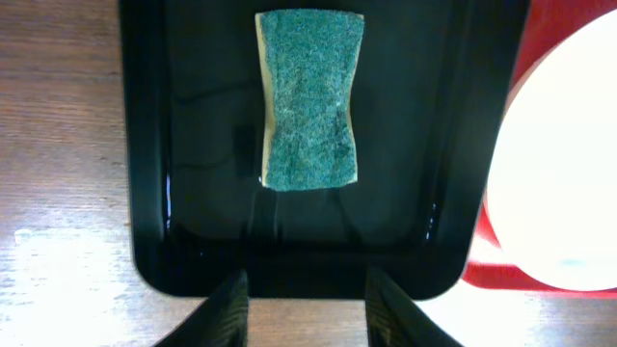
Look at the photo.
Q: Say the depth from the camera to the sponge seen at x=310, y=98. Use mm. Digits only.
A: 158
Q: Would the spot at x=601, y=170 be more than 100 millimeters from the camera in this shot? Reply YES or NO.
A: YES
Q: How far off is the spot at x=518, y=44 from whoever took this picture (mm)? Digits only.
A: 154
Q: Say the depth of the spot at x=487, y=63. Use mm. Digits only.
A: 173
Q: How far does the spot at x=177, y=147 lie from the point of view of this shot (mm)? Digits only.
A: 188
